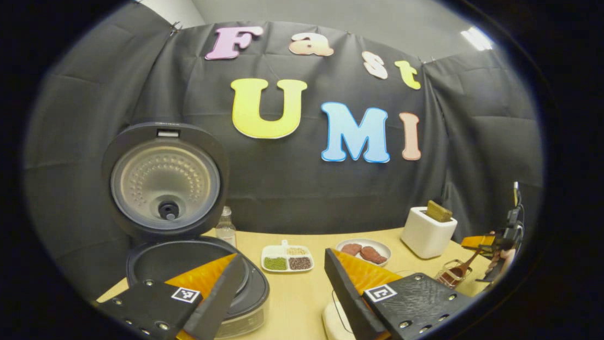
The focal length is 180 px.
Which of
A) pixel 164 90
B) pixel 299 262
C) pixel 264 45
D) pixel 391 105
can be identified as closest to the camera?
pixel 299 262

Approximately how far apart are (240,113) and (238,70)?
284 mm

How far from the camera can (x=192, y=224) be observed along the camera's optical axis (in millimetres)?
315

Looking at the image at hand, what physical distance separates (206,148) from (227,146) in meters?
0.474

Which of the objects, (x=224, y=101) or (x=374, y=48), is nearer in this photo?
(x=224, y=101)

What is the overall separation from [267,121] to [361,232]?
0.809 m

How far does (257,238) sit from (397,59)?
1449 mm

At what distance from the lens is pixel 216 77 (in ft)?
2.207

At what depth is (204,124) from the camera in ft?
2.192

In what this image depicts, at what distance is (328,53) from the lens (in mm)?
777

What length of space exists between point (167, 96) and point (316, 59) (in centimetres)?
80.8

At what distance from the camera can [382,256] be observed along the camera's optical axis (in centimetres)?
52.5

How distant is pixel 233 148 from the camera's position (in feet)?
2.325

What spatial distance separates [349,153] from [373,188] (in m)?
0.250

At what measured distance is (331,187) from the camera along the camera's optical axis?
32.11 inches

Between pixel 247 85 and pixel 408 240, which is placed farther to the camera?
pixel 247 85

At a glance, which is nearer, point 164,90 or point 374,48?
point 164,90

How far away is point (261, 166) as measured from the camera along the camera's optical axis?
742 millimetres

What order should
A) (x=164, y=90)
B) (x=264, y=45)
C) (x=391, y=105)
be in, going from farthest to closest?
1. (x=391, y=105)
2. (x=264, y=45)
3. (x=164, y=90)

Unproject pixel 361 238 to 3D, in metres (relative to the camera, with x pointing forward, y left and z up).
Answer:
(0.668, -0.260, -0.331)

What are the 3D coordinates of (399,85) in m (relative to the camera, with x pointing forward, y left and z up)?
(0.847, -0.625, 0.592)

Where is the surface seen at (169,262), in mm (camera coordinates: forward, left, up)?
(233, 266, -222)

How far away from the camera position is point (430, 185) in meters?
0.939
